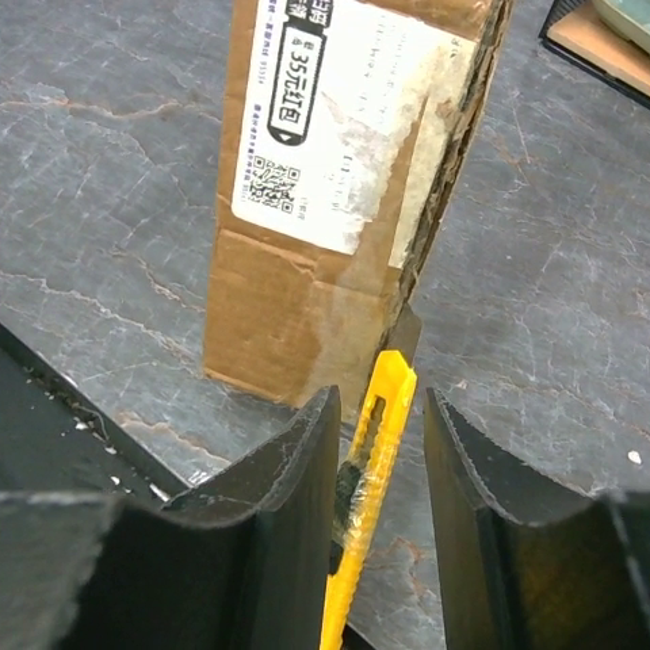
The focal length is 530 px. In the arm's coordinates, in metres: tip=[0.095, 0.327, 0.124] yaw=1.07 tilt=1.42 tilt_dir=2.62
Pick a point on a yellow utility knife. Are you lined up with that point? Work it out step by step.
Yellow utility knife: pixel (366, 470)
Where the gripper would land, going straight down: (365, 457)
Gap right in the image ≈ 0.000 m
Gap up in the image ≈ -0.004 m
Image right, in the arm's axes = (cos(yaw), sin(yaw)) = (cos(1.07), sin(1.07)) = (0.480, 0.877)
Image up, in the arm's axes = (-sin(yaw), cos(yaw)) = (-0.877, 0.480)
Move = gap right * image right + gap up * image up = 0.000 * (0.480, 0.877) + (-0.004) * (-0.877, 0.480) = (0.004, -0.002) m
New position = tip + move = (0.095, 0.327) + (0.004, -0.002) = (0.099, 0.325) m
Length of the move = sqrt(0.004^2 + (-0.002)^2) = 0.004 m
Lined up (within 0.02 m)? 0.004 < 0.02, so yes
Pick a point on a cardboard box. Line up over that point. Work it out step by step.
Cardboard box: pixel (354, 102)
Where the gripper would land, going straight down: (365, 457)
Gap right in the image ≈ -0.013 m
Gap up in the image ≈ 0.080 m
Image right, in the arm's axes = (cos(yaw), sin(yaw)) = (cos(1.07), sin(1.07)) = (0.480, 0.877)
Image up, in the arm's axes = (-sin(yaw), cos(yaw)) = (-0.877, 0.480)
Move = gap right * image right + gap up * image up = -0.013 * (0.480, 0.877) + 0.080 * (-0.877, 0.480) = (-0.076, 0.027) m
New position = tip + move = (0.095, 0.327) + (-0.076, 0.027) = (0.019, 0.354) m
Length of the move = sqrt((-0.076)^2 + 0.027^2) = 0.081 m
Lined up to begin with (within 0.02 m)? 0.081 >= 0.02, so no
